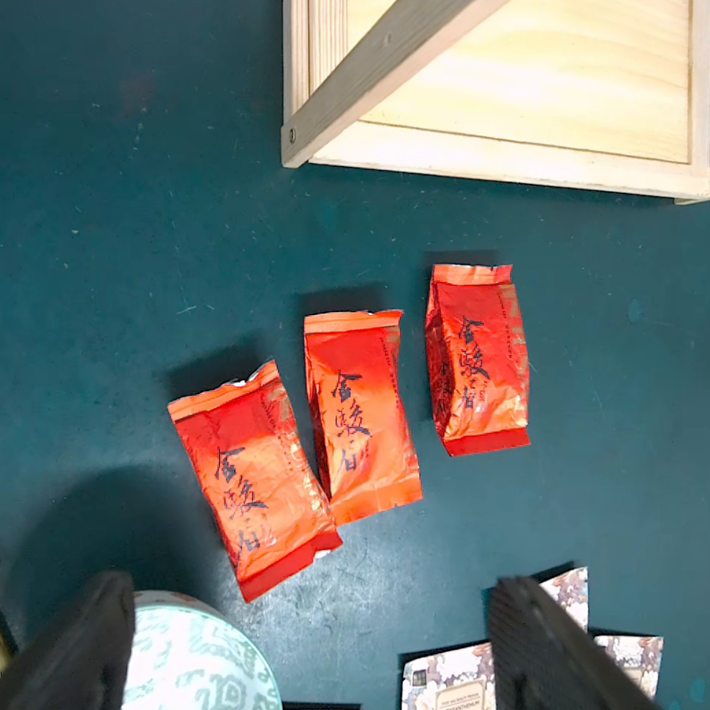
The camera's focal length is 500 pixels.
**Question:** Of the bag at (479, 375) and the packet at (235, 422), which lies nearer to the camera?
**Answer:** Of the two, the bag at (479, 375) and the packet at (235, 422), the one nearest the camera is the packet.

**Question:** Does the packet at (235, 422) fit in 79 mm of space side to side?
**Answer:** yes

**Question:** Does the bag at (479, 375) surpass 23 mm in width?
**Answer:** yes

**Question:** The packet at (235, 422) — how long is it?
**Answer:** Taking its longest dimension, the packet at (235, 422) measures about 93 mm.

